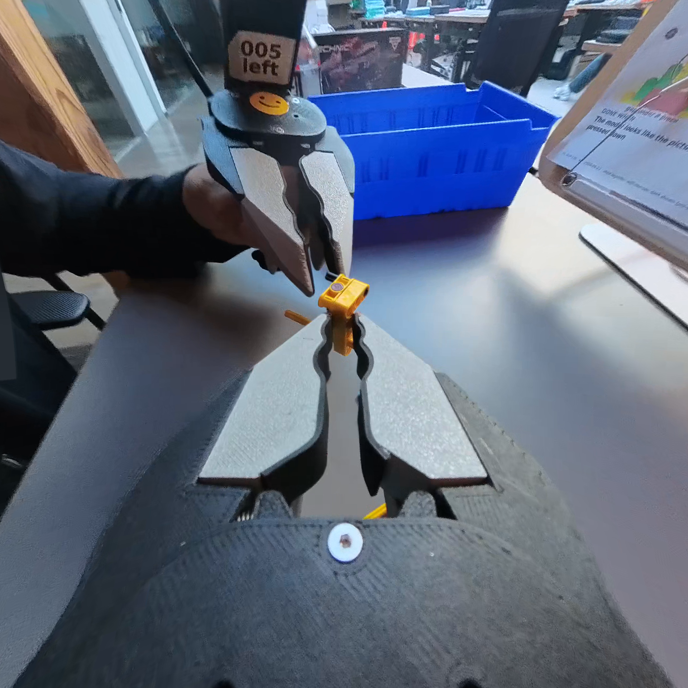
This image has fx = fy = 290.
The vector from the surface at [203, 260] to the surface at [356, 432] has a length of 9.8 in.
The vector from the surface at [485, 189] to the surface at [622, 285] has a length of 7.5 in.
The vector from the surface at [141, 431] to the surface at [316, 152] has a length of 9.1 in.
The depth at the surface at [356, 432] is 8.1 in.
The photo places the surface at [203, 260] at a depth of 12.4 in.
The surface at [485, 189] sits 14.7 in from the camera.
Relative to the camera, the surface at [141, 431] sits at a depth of 8.4 in.
